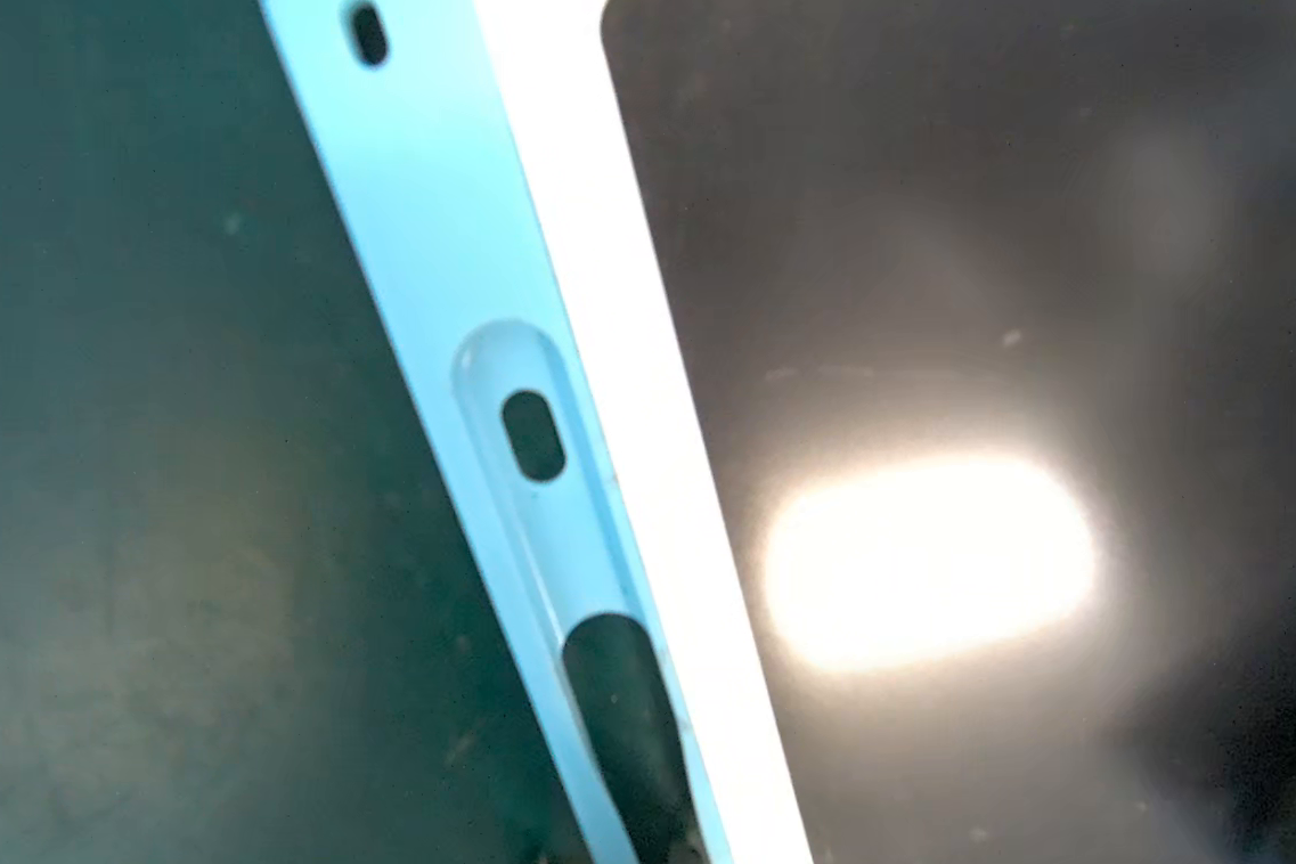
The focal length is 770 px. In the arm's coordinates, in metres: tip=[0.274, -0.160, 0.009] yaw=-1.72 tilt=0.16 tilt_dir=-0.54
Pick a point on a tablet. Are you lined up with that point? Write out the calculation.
Tablet: pixel (1013, 140)
Going straight down, the gripper lands at: (611, 850)
Error right in the image ≈ 0.037 m
Error up in the image ≈ 0.077 m
Image right, in the arm's axes = (cos(yaw), sin(yaw)) = (cos(-1.72), sin(-1.72)) = (-0.149, -0.989)
Image up, in the arm's axes = (-sin(yaw), cos(yaw)) = (0.989, -0.149)
Move = error right × image right + error up × image up = 0.037 × (-0.149, -0.989) + 0.077 × (0.989, -0.149) = (0.071, -0.048) m
Target = tip + move = (0.274, -0.160) + (0.071, -0.048) = (0.345, -0.208) m
Length of the move = √(0.071² + (-0.048)²) = 0.086 m
Lined up (within 0.02 m)? 0.086 ≥ 0.02, so no
